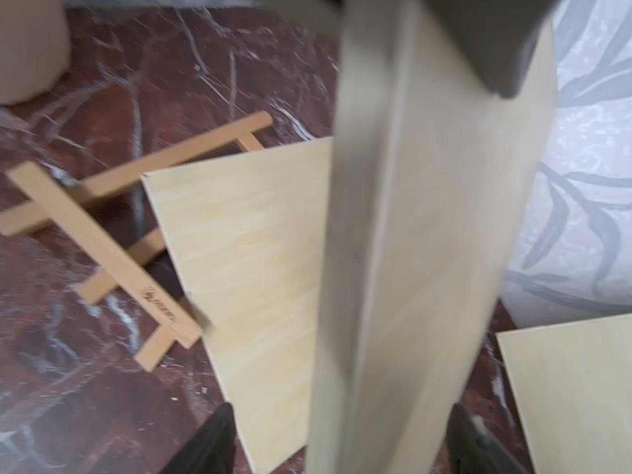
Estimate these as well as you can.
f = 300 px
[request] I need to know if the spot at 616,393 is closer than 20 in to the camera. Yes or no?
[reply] yes
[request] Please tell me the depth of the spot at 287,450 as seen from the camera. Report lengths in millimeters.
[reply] 287 mm
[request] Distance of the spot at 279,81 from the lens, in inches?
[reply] 18.6 in
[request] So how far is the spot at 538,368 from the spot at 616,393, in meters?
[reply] 0.073 m
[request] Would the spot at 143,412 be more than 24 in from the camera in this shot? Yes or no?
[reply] no
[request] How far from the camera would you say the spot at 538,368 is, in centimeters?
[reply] 35.5 cm
